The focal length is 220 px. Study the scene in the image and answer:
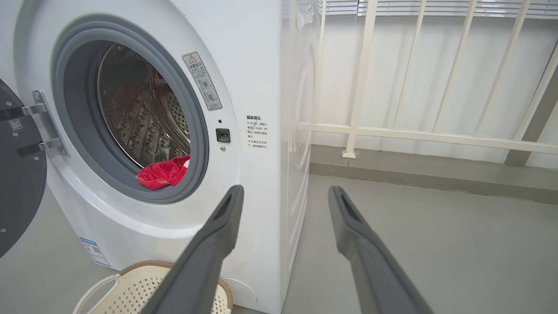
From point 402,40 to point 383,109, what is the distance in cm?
34.6

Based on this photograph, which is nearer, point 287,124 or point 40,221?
point 287,124

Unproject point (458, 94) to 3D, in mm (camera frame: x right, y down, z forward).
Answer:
(923, -410, 1049)

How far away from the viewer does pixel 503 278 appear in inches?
24.44

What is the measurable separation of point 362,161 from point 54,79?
1.218m

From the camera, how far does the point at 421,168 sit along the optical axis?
1.124 m

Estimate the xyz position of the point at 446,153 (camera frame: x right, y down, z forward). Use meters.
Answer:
(0.998, -0.128, 1.228)

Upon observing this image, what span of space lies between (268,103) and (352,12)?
1.120 metres

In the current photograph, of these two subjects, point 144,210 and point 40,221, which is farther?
point 40,221

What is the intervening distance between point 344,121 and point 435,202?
635mm

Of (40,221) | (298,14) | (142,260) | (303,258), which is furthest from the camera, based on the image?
(40,221)

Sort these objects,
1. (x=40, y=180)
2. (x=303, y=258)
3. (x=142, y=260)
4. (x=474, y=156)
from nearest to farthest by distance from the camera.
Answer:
(x=40, y=180), (x=142, y=260), (x=303, y=258), (x=474, y=156)

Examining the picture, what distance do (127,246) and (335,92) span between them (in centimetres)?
119.1

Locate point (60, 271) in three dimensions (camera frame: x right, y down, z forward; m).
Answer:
(-0.704, 0.313, 0.655)

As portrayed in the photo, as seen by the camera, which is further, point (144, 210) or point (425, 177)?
point (425, 177)

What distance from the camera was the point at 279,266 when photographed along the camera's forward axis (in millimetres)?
433

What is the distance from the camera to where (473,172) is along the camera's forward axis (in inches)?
42.66

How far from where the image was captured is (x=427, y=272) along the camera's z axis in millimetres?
657

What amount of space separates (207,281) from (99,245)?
0.726m

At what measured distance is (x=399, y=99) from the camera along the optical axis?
1093 mm

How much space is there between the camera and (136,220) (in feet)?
1.663

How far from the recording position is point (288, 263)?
1.769 feet

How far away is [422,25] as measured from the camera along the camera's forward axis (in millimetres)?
987
